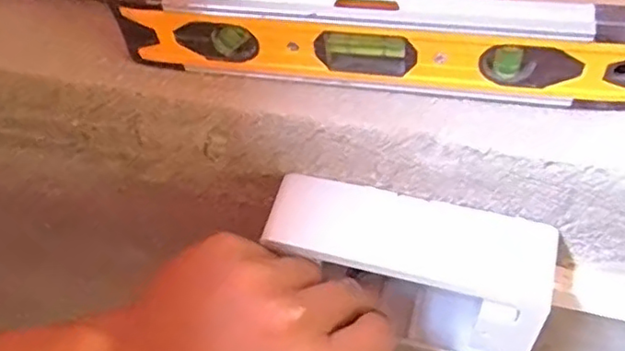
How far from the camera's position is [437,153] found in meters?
0.256

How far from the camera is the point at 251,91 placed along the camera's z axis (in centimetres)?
27.3

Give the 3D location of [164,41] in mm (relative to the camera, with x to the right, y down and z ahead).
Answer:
(-64, -58, 271)

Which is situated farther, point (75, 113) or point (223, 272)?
point (75, 113)

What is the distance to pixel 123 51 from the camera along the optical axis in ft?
0.942

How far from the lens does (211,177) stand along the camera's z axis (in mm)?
313

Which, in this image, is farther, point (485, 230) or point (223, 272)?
point (485, 230)

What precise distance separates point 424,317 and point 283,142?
0.122 m

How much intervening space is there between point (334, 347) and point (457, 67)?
0.118 meters

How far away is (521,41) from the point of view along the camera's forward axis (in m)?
0.230

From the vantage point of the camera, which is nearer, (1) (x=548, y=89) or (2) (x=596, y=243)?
(1) (x=548, y=89)

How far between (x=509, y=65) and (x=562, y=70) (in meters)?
0.020

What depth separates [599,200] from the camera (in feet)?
0.820

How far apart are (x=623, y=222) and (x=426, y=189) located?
3.12 inches

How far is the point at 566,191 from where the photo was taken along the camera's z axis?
0.826 ft

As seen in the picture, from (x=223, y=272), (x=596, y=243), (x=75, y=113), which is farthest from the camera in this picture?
(x=75, y=113)

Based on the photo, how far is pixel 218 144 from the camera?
29.3 centimetres

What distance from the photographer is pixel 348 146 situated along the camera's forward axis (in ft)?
0.885

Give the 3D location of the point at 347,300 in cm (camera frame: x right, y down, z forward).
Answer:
(1.5, 5.2, 26.4)

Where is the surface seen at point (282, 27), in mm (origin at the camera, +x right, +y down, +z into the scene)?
(-12, -59, 249)

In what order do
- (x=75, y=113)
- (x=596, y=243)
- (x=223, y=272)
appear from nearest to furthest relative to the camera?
(x=223, y=272)
(x=596, y=243)
(x=75, y=113)

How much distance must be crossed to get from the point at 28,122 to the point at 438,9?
22.1 cm

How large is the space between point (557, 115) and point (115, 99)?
0.192 m
